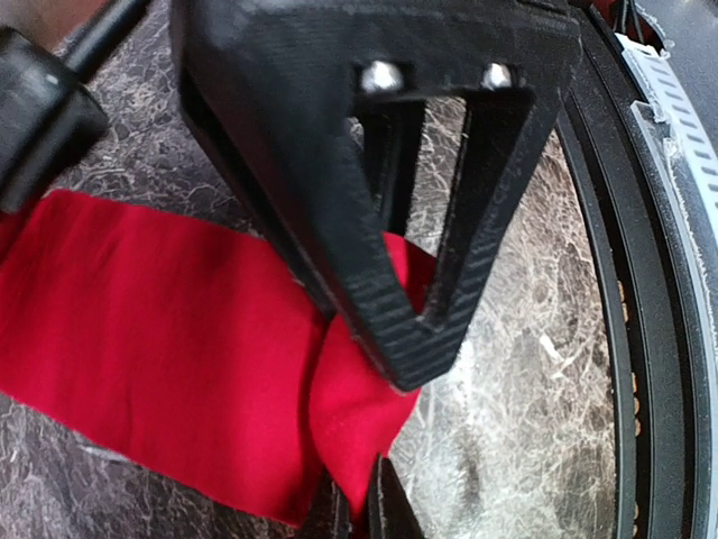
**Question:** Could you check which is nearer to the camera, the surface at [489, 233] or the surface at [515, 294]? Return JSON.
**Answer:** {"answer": "surface at [489, 233]"}

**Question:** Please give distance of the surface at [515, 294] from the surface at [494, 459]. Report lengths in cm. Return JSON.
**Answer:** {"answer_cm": 5.4}

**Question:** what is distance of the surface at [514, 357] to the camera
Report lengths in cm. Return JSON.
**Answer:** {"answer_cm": 11.3}

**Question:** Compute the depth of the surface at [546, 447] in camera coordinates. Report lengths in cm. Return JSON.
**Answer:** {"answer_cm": 10.3}

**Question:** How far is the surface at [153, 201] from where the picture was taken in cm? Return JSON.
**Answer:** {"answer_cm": 12.5}

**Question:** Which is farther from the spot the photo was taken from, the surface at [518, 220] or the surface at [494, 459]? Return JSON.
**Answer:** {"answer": "surface at [518, 220]"}

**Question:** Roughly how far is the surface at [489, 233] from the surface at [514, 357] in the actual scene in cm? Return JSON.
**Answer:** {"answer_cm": 6.4}

